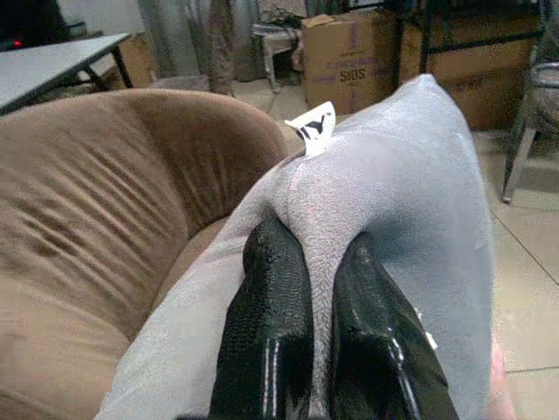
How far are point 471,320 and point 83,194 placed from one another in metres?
0.642

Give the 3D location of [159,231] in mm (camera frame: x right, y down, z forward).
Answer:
(-248, 42, 738)

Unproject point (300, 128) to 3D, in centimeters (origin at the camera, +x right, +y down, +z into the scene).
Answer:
(0.7, -3.0, 12.9)

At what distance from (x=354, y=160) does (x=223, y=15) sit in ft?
4.913

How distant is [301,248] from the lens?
0.075 meters

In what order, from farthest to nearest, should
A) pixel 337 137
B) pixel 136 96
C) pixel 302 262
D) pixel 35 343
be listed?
pixel 136 96 > pixel 35 343 > pixel 337 137 > pixel 302 262

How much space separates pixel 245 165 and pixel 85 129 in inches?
13.69

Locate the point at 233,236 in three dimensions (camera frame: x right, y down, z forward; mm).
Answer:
(-16, 9, 125)

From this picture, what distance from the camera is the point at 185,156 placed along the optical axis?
2.663 ft

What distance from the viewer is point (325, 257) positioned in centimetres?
7.2

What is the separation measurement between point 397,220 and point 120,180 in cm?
68.2

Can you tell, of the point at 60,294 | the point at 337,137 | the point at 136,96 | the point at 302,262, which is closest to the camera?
the point at 302,262

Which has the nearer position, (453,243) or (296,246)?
(296,246)

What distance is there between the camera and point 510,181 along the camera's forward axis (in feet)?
4.274

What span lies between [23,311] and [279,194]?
1.469 ft

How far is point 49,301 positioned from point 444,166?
1.663ft

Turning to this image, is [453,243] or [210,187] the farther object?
[210,187]

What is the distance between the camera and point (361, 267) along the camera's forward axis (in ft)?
0.230

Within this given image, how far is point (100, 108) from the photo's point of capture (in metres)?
0.726

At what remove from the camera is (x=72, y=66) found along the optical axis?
100.8cm

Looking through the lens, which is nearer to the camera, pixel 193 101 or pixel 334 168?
pixel 334 168

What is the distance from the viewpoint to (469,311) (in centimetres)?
11.6

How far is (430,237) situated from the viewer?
0.360 feet
